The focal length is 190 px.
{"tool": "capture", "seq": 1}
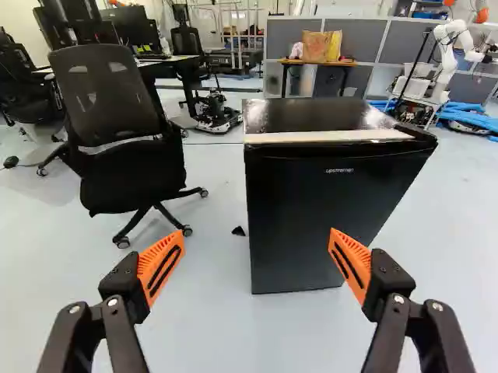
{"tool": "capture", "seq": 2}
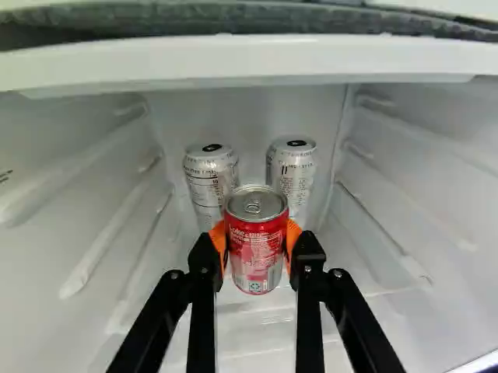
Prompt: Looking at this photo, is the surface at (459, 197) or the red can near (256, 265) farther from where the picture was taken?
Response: The surface at (459, 197).

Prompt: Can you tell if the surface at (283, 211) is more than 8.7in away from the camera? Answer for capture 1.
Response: Yes.

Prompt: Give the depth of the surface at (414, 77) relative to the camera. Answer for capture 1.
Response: 86.1in.

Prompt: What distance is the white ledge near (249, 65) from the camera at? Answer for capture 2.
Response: 3.6in.

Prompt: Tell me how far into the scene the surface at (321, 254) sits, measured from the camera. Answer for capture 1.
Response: 28.3in.

